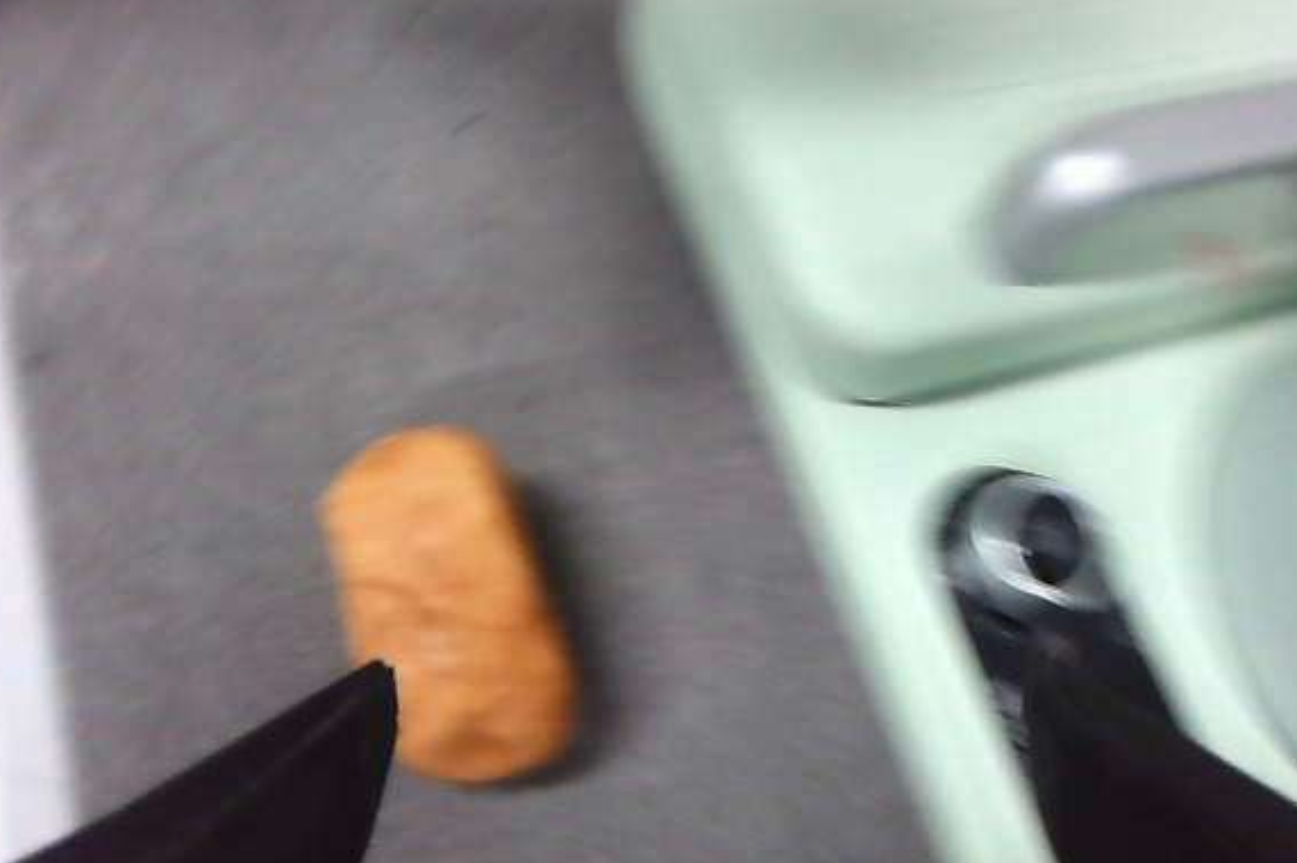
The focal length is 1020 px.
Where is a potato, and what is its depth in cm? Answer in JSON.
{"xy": [446, 598], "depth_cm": 26.2}
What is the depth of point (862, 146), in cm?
27.6
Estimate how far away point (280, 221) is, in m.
0.339
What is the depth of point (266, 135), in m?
0.350
